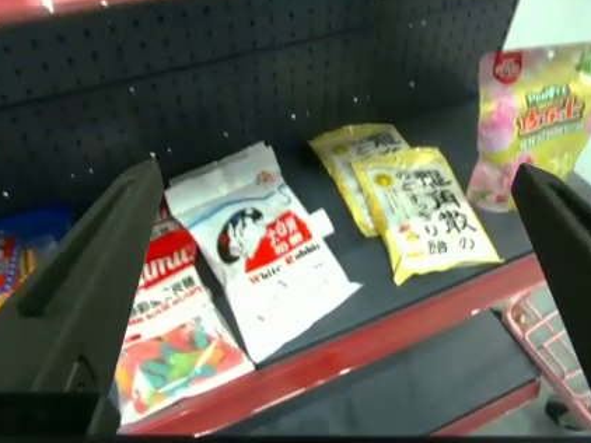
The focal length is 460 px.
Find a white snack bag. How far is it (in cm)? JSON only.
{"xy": [237, 206], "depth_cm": 53.1}
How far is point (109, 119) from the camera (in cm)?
53.2
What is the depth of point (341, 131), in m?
0.680
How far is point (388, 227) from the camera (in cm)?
54.6
